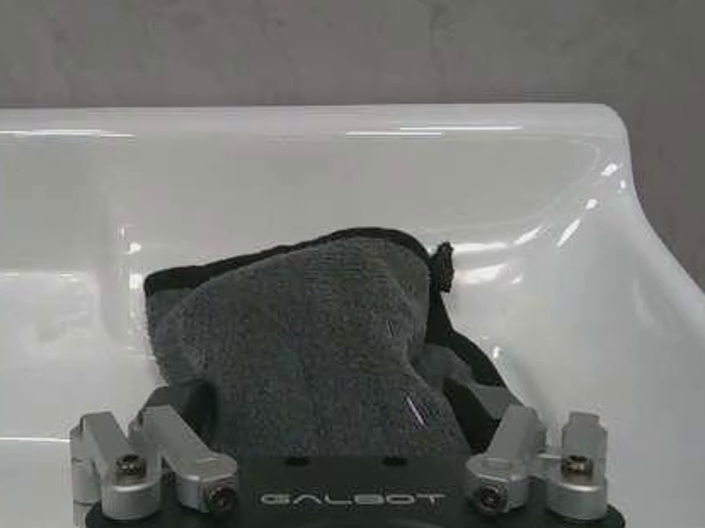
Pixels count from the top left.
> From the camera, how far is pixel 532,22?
Depth: 28.0 cm.
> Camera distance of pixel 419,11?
Pixel 419,11 sits about 27.1 cm away.
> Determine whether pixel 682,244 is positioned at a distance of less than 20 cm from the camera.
nope
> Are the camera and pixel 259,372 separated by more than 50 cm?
nope
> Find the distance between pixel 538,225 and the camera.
Roughly 27.5 cm.
